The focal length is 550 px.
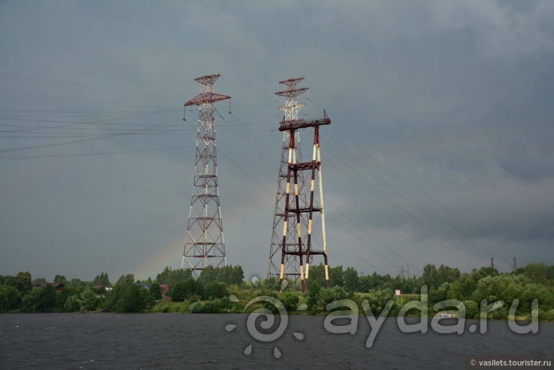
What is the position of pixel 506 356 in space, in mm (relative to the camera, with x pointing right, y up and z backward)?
(26782, -20046, -64375)

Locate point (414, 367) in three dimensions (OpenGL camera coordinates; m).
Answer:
(16.21, -21.56, -65.06)

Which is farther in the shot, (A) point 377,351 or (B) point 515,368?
(A) point 377,351

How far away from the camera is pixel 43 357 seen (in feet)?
245

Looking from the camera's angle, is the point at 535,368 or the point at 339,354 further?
the point at 339,354

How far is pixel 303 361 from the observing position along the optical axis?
71.1 m

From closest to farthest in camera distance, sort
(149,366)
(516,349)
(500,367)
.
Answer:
(500,367) < (149,366) < (516,349)

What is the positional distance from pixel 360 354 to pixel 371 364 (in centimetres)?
869

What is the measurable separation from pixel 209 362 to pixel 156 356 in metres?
9.47

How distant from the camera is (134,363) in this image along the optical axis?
6862 centimetres

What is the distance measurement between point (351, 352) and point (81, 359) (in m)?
36.8

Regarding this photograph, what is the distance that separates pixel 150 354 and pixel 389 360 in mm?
32681

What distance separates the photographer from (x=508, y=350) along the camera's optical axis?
255 ft

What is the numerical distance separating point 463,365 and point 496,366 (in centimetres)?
1045

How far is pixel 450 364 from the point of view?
220ft

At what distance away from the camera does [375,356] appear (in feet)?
244

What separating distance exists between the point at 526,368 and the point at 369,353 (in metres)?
23.7

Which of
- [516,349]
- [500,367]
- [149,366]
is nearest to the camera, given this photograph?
[500,367]

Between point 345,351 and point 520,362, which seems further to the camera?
point 345,351

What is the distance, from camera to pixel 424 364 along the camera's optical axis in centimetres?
6706

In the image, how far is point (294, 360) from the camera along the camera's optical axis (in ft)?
235

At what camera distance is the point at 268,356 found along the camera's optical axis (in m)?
75.3

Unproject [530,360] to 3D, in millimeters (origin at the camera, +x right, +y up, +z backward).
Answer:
(29445, -20348, -64062)
